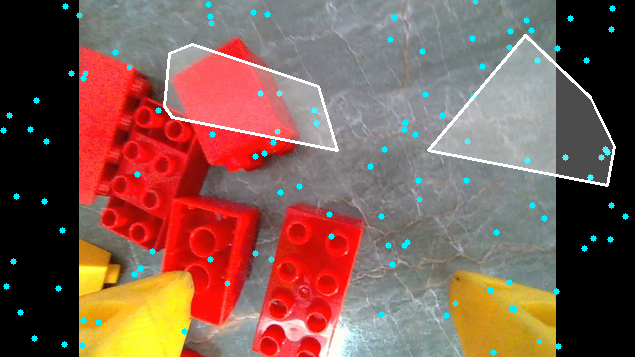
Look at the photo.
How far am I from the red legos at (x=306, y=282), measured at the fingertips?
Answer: around 0.024 m
